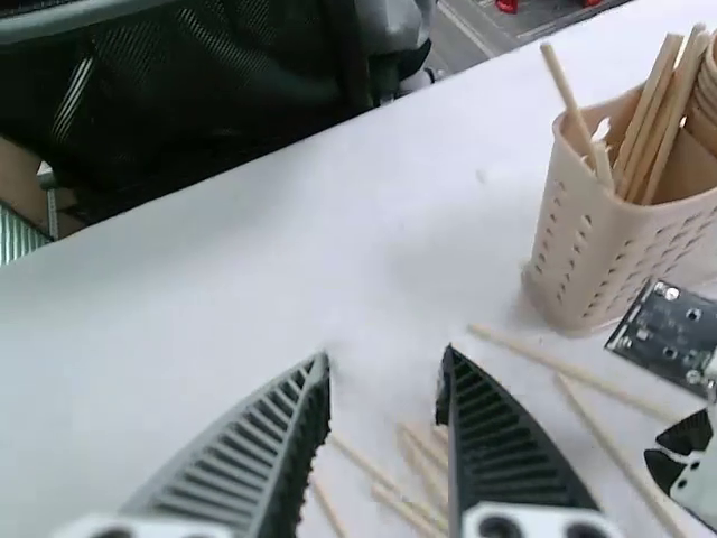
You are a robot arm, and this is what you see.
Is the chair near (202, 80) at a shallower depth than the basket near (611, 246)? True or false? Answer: false
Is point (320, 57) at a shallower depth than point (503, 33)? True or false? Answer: true
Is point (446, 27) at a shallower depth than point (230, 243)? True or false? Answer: false
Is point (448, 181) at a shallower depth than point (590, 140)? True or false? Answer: false
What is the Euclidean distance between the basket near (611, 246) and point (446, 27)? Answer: 168.2 cm
